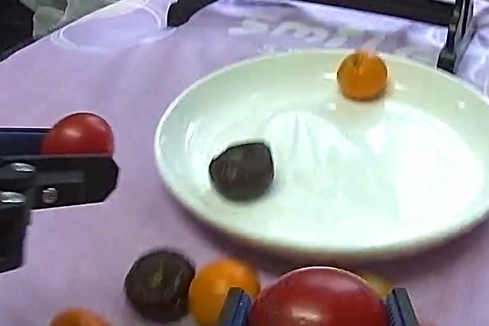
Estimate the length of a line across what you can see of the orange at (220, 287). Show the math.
Actual span ≈ 3.8 cm
Endpoints: (189, 310), (249, 266)
Span in the image = √((249 − 189)² + (310 − 266)²) = 74 px
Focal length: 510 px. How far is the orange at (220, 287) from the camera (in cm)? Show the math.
Depth = focal length × actual span ÷ span in the image = 510 × 3.8 ÷ 74 = 26.2 cm
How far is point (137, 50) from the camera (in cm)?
51.7
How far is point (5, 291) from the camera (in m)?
0.265
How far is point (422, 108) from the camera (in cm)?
42.1
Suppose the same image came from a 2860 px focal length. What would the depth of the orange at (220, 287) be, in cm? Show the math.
Depth = focal length × actual span ÷ span in the image = 2860 × 3.8 ÷ 74 = 146.9 cm
